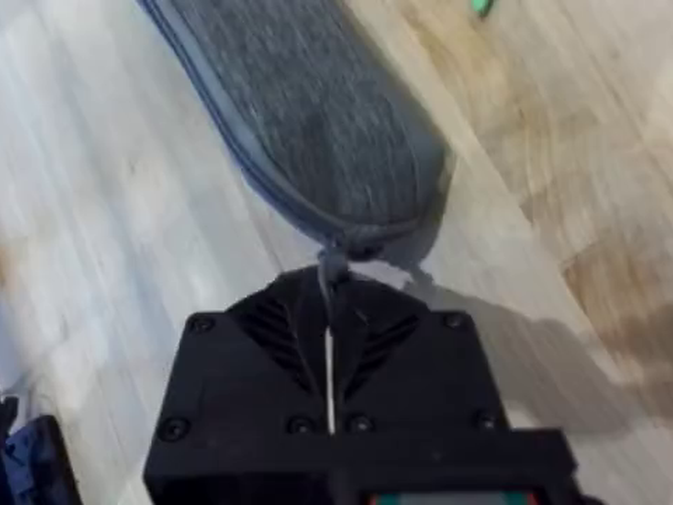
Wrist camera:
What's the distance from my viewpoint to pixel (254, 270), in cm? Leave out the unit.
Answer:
31.2
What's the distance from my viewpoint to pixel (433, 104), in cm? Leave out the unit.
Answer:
25.7
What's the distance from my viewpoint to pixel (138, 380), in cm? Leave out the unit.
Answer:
36.2
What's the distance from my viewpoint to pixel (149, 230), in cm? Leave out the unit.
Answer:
35.6
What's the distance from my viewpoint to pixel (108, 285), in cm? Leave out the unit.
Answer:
37.7
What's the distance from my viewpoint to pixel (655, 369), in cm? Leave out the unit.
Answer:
21.3
